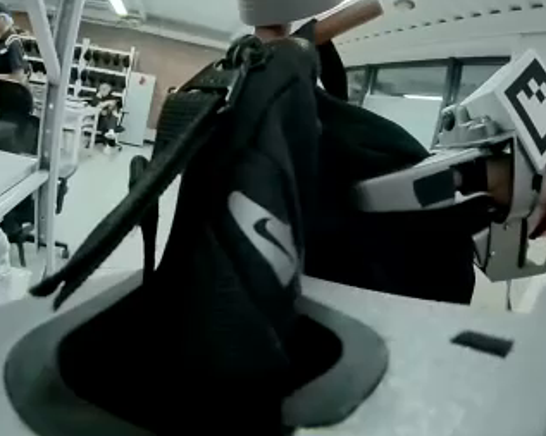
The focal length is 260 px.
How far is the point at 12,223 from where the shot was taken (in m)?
0.979

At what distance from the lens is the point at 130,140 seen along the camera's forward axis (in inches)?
158.96

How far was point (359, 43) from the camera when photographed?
3.787 metres

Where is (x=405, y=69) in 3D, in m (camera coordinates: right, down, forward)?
(2.314, -2.216, 3.842)

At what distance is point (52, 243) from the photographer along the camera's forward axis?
0.546m

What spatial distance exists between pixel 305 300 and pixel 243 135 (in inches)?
2.39

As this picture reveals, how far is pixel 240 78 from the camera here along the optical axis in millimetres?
91

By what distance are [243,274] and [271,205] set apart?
0.078 ft

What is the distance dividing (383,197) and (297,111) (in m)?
0.097

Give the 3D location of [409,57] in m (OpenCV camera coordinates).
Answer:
(2.296, -2.294, 3.606)

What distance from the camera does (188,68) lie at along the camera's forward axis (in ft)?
12.941

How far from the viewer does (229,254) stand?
0.085 meters

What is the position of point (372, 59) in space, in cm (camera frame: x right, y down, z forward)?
(191.7, -260.6, 411.9)

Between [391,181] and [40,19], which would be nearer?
[391,181]

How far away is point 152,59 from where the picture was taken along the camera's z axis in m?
3.640

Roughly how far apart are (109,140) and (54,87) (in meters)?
3.856

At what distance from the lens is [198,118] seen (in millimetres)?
86

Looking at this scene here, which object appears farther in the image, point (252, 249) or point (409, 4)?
point (409, 4)

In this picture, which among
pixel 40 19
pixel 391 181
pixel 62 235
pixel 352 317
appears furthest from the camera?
pixel 62 235

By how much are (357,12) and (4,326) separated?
0.248 meters

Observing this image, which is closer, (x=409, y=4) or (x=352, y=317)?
(x=352, y=317)

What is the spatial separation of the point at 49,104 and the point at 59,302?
0.582 m

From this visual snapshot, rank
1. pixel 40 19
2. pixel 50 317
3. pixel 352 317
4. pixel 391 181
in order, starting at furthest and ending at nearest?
pixel 40 19 > pixel 391 181 > pixel 352 317 > pixel 50 317
